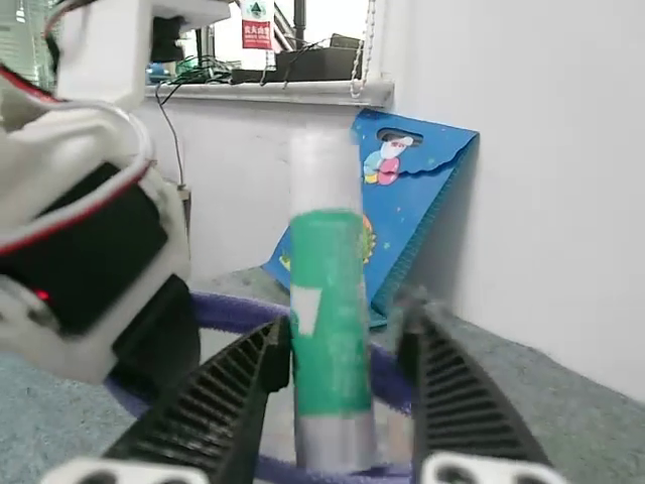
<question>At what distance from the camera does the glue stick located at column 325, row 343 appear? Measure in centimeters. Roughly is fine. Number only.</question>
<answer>12</answer>
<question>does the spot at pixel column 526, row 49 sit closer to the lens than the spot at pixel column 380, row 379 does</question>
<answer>No</answer>
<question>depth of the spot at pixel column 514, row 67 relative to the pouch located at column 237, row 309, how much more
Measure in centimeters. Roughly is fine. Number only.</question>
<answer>33</answer>
